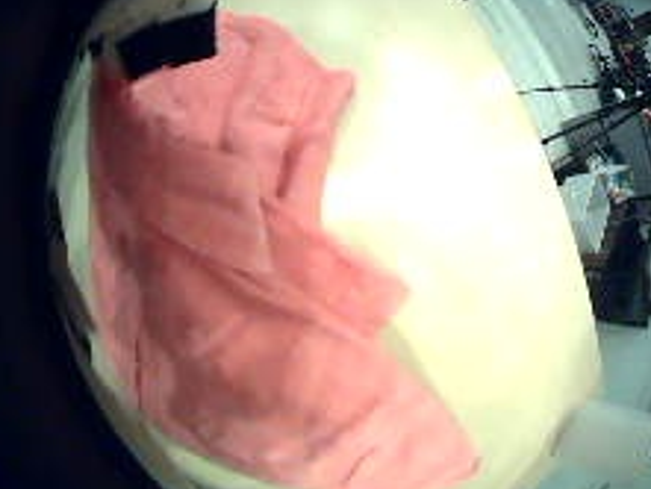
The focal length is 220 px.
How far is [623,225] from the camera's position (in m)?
0.431

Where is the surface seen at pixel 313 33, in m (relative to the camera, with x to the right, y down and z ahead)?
(-0.034, -0.177, 0.154)

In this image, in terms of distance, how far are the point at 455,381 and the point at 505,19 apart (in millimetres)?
2353

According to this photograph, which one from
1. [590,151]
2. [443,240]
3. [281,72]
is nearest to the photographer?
[281,72]

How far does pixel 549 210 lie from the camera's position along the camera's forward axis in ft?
0.559

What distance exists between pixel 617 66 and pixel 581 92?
7.368ft

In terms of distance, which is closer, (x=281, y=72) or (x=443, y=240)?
(x=281, y=72)

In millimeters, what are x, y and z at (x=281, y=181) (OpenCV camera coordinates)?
(-30, -38, 147)

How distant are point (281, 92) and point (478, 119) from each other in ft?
0.614

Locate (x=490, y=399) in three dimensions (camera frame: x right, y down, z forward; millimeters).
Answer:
(155, 191, 182)

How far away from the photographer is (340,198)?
16.4 centimetres

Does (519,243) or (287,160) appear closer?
(287,160)

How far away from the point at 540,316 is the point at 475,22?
0.413m

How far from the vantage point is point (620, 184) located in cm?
47.8

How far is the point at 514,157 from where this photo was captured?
16.5 centimetres

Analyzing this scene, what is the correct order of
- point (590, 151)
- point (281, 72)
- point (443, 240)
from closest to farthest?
point (281, 72)
point (443, 240)
point (590, 151)

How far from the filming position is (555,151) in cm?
85.4

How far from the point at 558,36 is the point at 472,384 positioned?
3430 millimetres

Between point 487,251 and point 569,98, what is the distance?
2431mm

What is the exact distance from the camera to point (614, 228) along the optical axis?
0.481 meters

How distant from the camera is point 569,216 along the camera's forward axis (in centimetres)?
57.7

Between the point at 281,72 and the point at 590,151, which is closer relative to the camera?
the point at 281,72

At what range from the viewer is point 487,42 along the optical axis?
0.506ft
